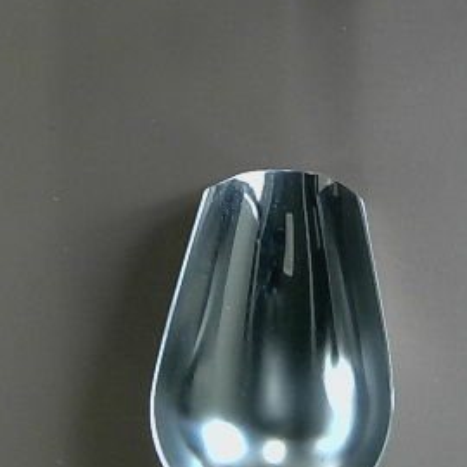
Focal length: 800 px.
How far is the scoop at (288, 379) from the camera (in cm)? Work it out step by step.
True size ~ 9.7 cm
Endpoints: (154, 379), (391, 379)
Size in the image = 391 - 154 = 237 px
Depth = focal length * true size / size in the image = 800 * 9.7 / 237 = 32.7 cm
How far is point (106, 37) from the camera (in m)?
0.376
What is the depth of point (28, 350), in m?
0.367
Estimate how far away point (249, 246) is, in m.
0.347
